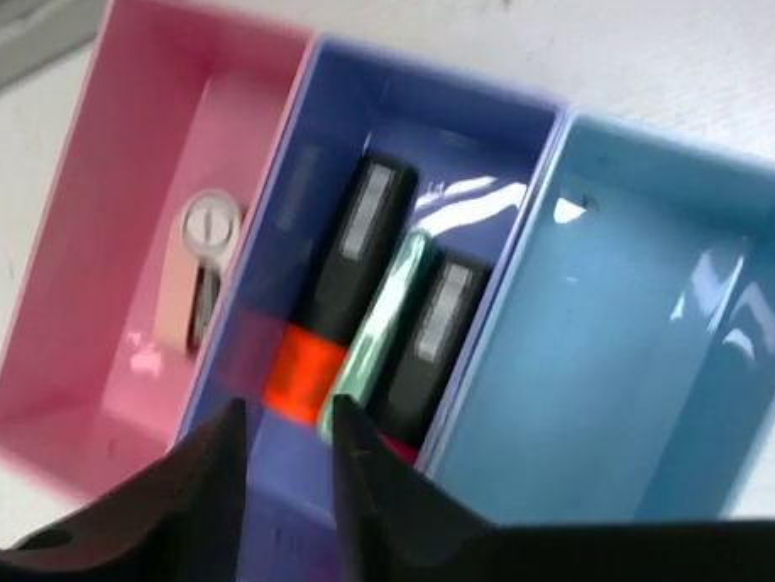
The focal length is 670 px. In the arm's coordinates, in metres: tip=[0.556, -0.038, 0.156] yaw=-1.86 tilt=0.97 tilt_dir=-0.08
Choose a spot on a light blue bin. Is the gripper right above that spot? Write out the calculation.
Light blue bin: pixel (650, 337)
Going straight down, the gripper lands at: (382, 393)
Gap right in the picture: about 0.091 m
Gap up in the picture: about 0.019 m
Picture right, in the arm's axes = (cos(yaw), sin(yaw)) = (cos(-1.86), sin(-1.86)) = (-0.285, -0.958)
Picture up, in the arm's axes = (-sin(yaw), cos(yaw)) = (0.958, -0.285)
Move = gap right * picture right + gap up * picture up = 0.091 * (-0.285, -0.958) + 0.019 * (0.958, -0.285) = (-0.008, -0.093) m
New position = tip + move = (0.556, -0.038) + (-0.008, -0.093) = (0.548, -0.131) m
Length of the move = sqrt((-0.008)^2 + (-0.093)^2) = 0.093 m
Lined up (within 0.02 m)? 0.093 >= 0.02, so no
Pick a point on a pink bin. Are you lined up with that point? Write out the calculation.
Pink bin: pixel (90, 252)
Going straight down, the gripper lands at: (382, 393)
Gap right in the picture: about -0.105 m
Gap up in the picture: about 0.054 m
Picture right, in the arm's axes = (cos(yaw), sin(yaw)) = (cos(-1.86), sin(-1.86)) = (-0.285, -0.958)
Picture up, in the arm's axes = (-sin(yaw), cos(yaw)) = (0.958, -0.285)
Move = gap right * picture right + gap up * picture up = -0.105 * (-0.285, -0.958) + 0.054 * (0.958, -0.285) = (0.082, 0.085) m
New position = tip + move = (0.556, -0.038) + (0.082, 0.085) = (0.638, 0.047) m
Length of the move = sqrt(0.082^2 + 0.085^2) = 0.118 m
Lined up (within 0.02 m)? 0.118 >= 0.02, so no
